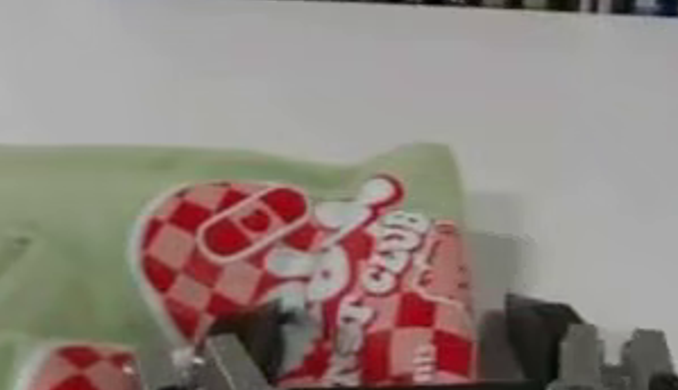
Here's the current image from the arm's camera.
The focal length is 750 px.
Depth-wise, of the surface at (x=441, y=336) and the surface at (x=73, y=69), the nearer is the surface at (x=441, y=336).
The distance between the lens and the surface at (x=617, y=323) is 21.9 centimeters.
The distance from the surface at (x=236, y=82) to the surface at (x=450, y=53) is 11.4 centimeters.
The real-world distance between the surface at (x=441, y=336) and the surface at (x=402, y=51) is approximately 21.8 centimeters.
Relative to the camera, the surface at (x=236, y=82) sits at a depth of 38.7 centimeters.
Taking depth into account, the surface at (x=273, y=14) and the surface at (x=73, y=69) are 12.1 centimeters apart.
The surface at (x=450, y=53) and the surface at (x=273, y=14) differ in depth, and the closer of them is the surface at (x=450, y=53).
